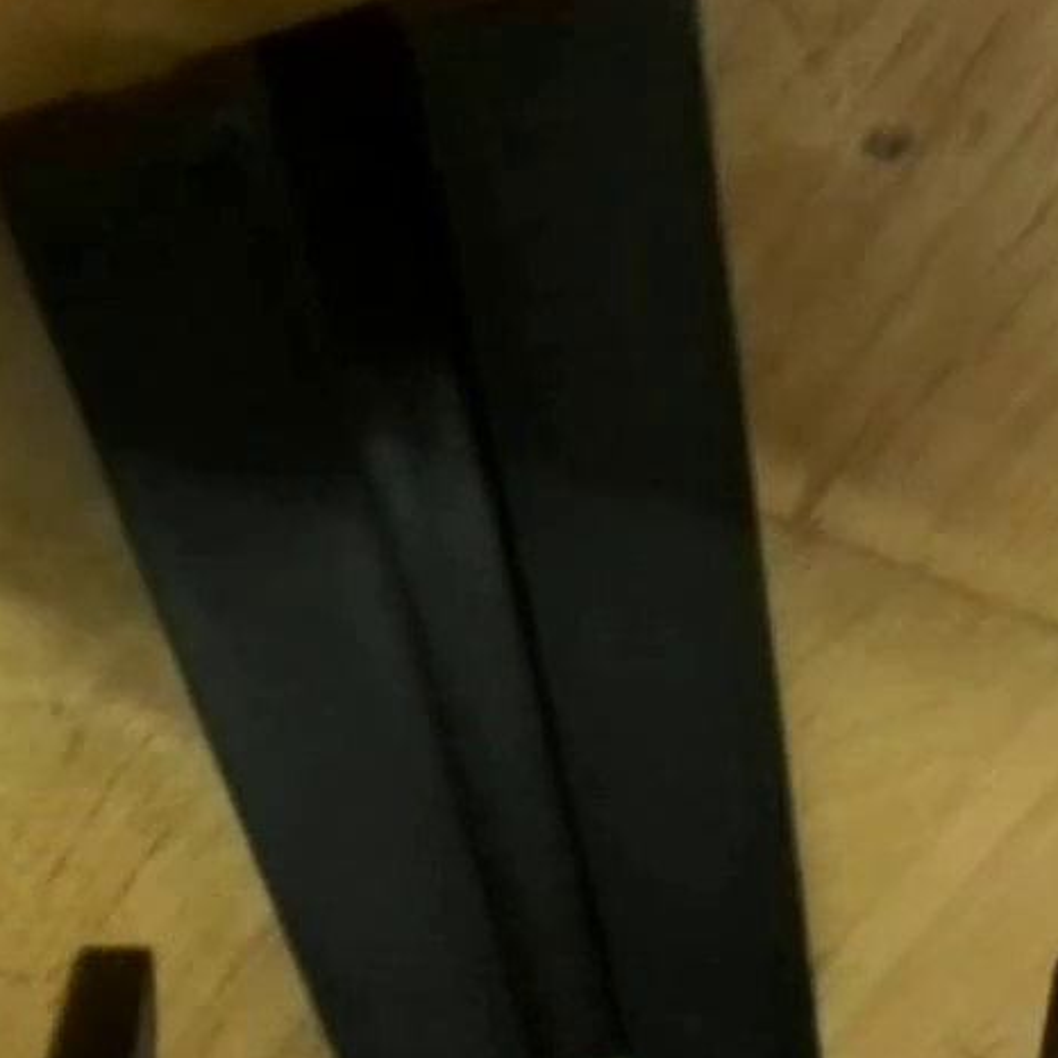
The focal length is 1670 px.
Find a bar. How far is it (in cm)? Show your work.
Location: (284, 634)
Edge pixels: (176, 662), (753, 498)
Size in pixels = √((753 − 176)² + (662 − 498)²) = 600 px
True size ≈ 6.3 cm
Distance from the camera = focal length × true size / size in pixels = 1670 × 6.3 / 600 = 17.5 cm
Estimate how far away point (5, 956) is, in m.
0.224
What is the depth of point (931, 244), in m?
0.175
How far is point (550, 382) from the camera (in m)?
0.165
